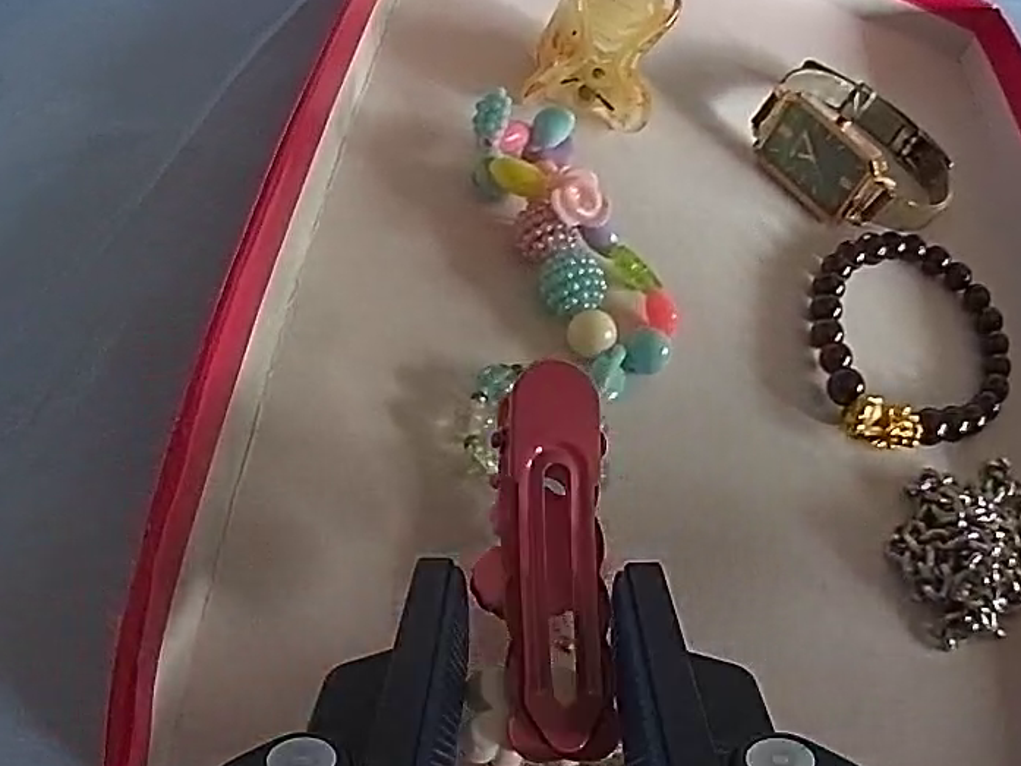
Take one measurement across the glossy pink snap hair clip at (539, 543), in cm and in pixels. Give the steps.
Real span ~ 5.6 cm
Endpoints: (530, 370), (551, 761)
Apparent span = sqrt((551 - 530)**2 + (761 - 370)**2) = 392 px
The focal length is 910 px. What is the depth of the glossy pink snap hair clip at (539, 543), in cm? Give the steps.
Distance = focal length * real span / apparent span = 910 * 5.6 / 392 = 13.0 cm
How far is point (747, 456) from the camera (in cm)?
17.7
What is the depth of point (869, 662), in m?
0.157
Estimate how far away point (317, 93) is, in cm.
16.8
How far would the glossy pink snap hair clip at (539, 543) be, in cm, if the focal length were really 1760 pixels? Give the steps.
Distance = focal length * real span / apparent span = 1760 * 5.6 / 392 = 25.1 cm
